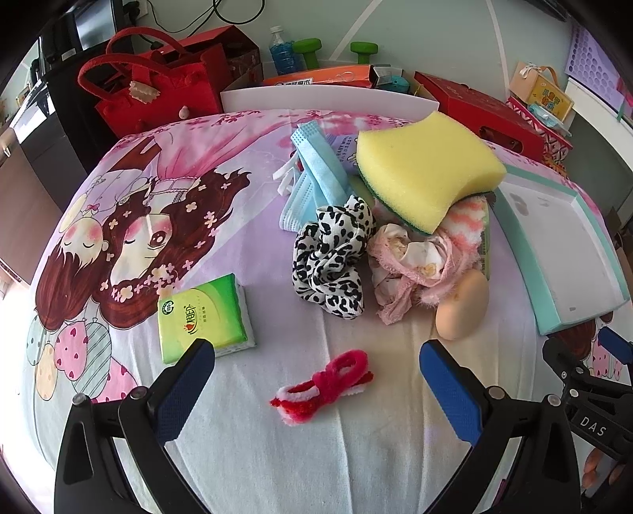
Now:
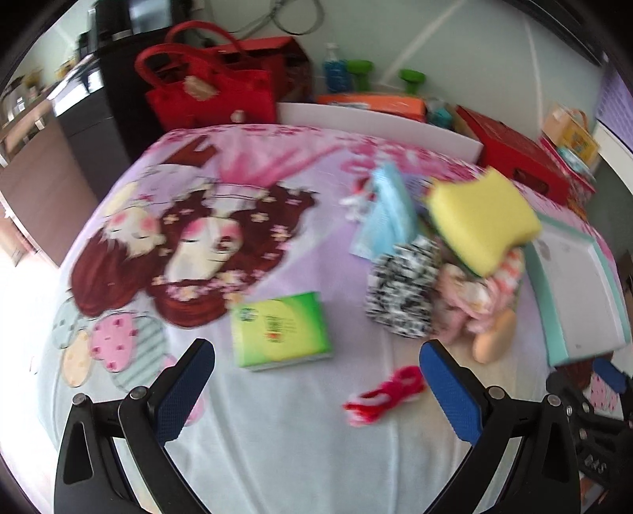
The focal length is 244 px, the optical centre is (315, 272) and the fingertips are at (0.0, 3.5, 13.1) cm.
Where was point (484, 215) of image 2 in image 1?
[422, 158]
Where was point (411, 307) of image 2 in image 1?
[336, 280]
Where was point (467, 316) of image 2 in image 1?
[415, 284]
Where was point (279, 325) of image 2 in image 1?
[194, 315]
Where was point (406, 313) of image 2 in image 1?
[326, 287]
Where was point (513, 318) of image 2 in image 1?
[483, 282]
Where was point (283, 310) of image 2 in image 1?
[202, 298]
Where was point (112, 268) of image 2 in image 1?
[66, 281]
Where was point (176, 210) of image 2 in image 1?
[118, 214]
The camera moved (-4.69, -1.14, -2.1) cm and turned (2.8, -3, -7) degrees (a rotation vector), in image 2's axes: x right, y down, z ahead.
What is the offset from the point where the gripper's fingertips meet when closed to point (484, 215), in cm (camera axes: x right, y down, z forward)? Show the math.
Match in image 1: (422, 158)
Lens distortion: too large to triangulate
Estimated depth ≈ 14.4 cm
Right of the camera ≈ 12.5 cm
Down from the camera ≈ -4.2 cm
From the fingertips = (right, down, depth) - fingertips = (12.5, -4.2, 14.4) - (0.0, 3.5, 13.1) = (12.5, -7.7, 1.3) cm
Is that point where the fingertips would close? no
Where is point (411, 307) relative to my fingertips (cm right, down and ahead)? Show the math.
Match in image 1: (336, 280)
Lens distortion: too large to triangulate
Estimated depth ≈ 14.7 cm
Right of the camera ≈ 6.2 cm
Down from the camera ≈ 2.3 cm
From the fingertips = (right, down, depth) - fingertips = (6.2, 2.3, 14.7) - (0.0, 3.5, 13.1) = (6.2, -1.2, 1.6) cm
Is that point where the fingertips would close? no
